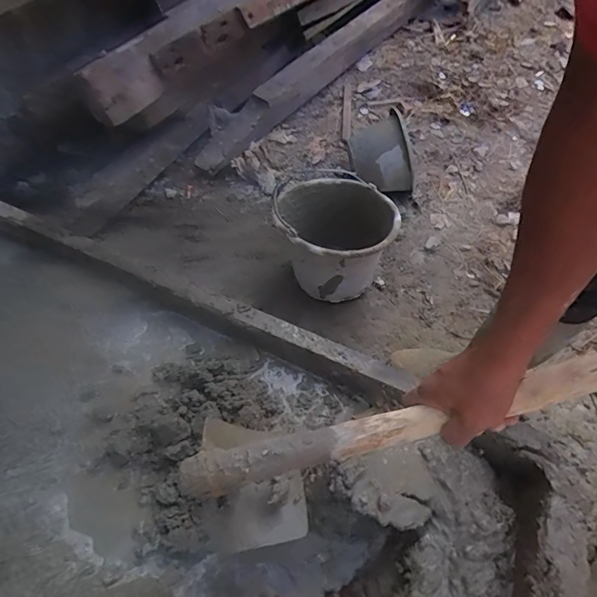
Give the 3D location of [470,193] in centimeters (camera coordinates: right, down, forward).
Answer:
(54.7, -33.5, 139.3)

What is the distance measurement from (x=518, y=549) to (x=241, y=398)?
561mm

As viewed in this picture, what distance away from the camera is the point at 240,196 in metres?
1.340

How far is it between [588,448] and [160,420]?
875 mm

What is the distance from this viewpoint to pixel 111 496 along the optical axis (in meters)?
0.792

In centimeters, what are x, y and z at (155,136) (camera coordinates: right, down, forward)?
(-45.6, -51.7, 139.0)

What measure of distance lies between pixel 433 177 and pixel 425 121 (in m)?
0.315

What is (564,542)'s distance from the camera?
0.702 meters

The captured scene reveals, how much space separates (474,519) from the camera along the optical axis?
2.466ft

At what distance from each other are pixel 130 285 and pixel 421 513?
0.758 metres

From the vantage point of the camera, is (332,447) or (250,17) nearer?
(332,447)

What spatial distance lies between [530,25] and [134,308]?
227.6 centimetres

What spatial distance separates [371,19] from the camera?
1.797 metres

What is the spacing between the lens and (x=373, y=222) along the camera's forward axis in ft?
3.792

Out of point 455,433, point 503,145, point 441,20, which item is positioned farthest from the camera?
point 441,20

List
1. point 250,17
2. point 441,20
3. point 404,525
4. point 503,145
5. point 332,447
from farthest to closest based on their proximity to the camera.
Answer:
point 441,20, point 503,145, point 250,17, point 404,525, point 332,447

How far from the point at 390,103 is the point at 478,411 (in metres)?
1.472

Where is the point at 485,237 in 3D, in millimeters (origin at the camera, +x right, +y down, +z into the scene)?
(550, -180, 1284)

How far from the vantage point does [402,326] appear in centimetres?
108.5

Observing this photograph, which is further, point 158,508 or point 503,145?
point 503,145

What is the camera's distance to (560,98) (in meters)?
0.365

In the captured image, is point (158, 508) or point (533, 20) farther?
point (533, 20)

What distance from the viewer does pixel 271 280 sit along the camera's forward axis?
114.4 cm
